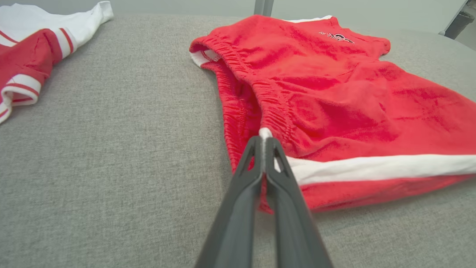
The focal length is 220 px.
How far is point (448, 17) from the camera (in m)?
0.93
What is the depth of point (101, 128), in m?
0.16
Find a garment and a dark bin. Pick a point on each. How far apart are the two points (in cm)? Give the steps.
Garment: at (386, 138), depth: about 19.3 cm
Dark bin: at (463, 20), depth: about 99.9 cm
Difference across the image: about 104.9 cm
Depth difference = 99.9 - 19.3 = 80.6 cm
Distance = sqrt(difference across the image^2 + depth difference^2) = sqrt(104.9^2 + 80.6^2) = 132.3 cm
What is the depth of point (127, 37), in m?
0.25
